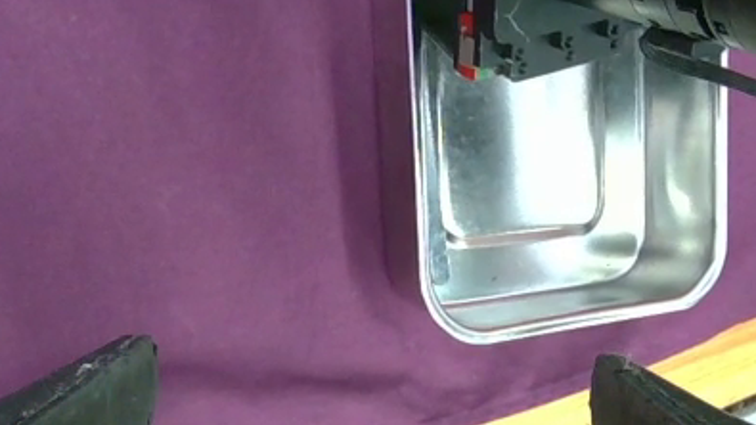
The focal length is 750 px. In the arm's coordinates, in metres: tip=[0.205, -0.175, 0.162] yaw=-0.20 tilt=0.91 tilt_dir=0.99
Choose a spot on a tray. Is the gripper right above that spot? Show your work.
Tray: at (573, 188)
Spot straight below the gripper: (208, 299)
Gap right in the image ≈ 0.172 m
Gap up in the image ≈ 0.050 m
Image right, in the arm's axes = (cos(yaw), sin(yaw)) = (cos(-0.20), sin(-0.20)) = (0.980, -0.199)
Image up, in the arm's axes = (-sin(yaw), cos(yaw)) = (0.199, 0.980)
Move = gap right · image right + gap up · image up = 0.172 · (0.980, -0.199) + 0.050 · (0.199, 0.980) = (0.179, 0.015) m
New position = tip + move = (0.205, -0.175) + (0.179, 0.015) = (0.384, -0.160) m
Length of the move = √(0.179² + 0.015²) = 0.180 m
Lined up (within 0.02 m)? 0.180 ≥ 0.02, so no
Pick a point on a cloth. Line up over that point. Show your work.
Cloth: at (79, 62)
Spot straight below the gripper: (208, 299)
Gap right in the image ≈ -0.047 m
Gap up in the image ≈ 0.084 m
Image right, in the arm's axes = (cos(yaw), sin(yaw)) = (cos(-0.20), sin(-0.20)) = (0.980, -0.199)
Image up, in the arm's axes = (-sin(yaw), cos(yaw)) = (0.199, 0.980)
Move = gap right · image right + gap up · image up = -0.047 · (0.980, -0.199) + 0.084 · (0.199, 0.980) = (-0.029, 0.092) m
New position = tip + move = (0.205, -0.175) + (-0.029, 0.092) = (0.176, -0.083) m
Length of the move = √((-0.029)² + 0.092²) = 0.096 m
Lined up before moving (within 0.02 m)? 0.096 ≥ 0.02, so no
